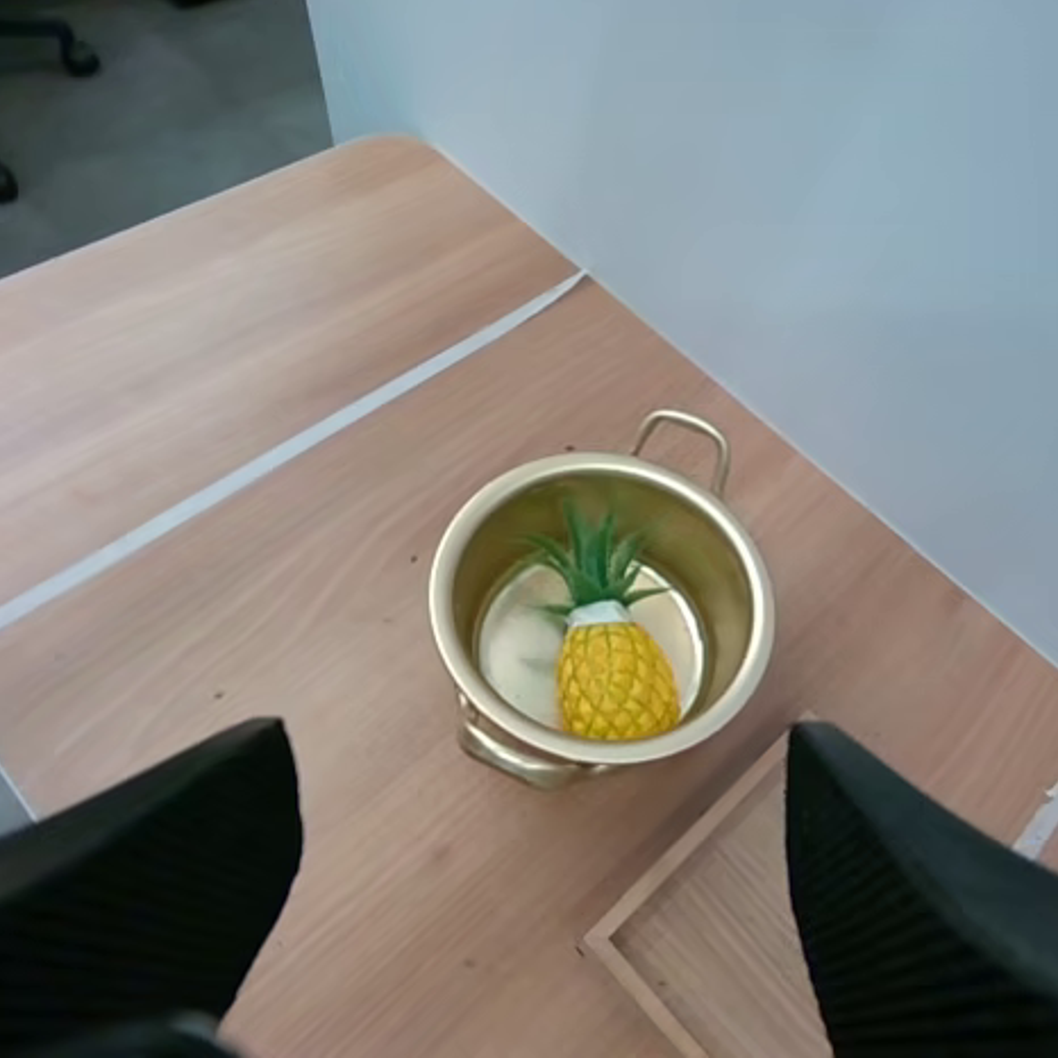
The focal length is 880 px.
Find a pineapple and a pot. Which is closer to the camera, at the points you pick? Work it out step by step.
Pineapple: pixel (614, 673), depth ≈ 41.5 cm
Pot: pixel (496, 639), depth ≈ 46.8 cm
Comparison: 41.5 < 46.8
Answer: pineapple
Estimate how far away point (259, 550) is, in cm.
48.4
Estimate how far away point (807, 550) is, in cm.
54.0
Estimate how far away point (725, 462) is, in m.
0.465
